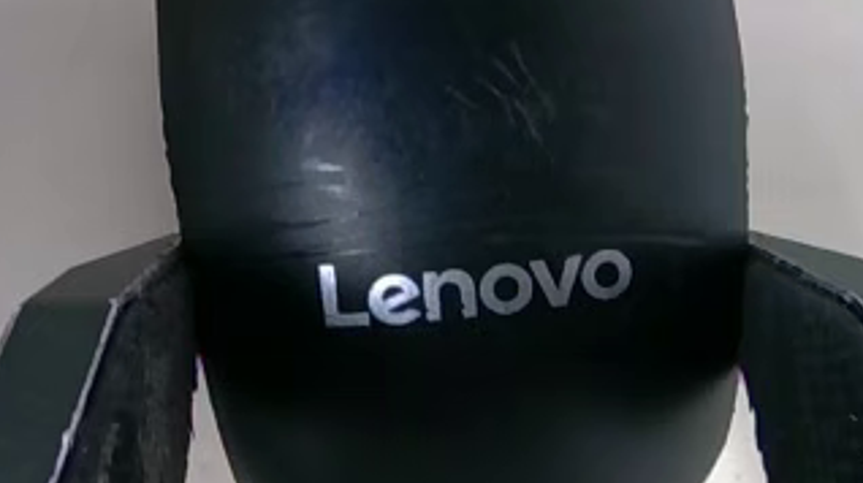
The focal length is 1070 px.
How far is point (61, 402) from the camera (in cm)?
6.5
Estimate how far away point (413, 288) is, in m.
0.086
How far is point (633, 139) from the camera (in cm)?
8.9
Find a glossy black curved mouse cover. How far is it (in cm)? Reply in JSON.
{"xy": [451, 77], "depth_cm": 8.8}
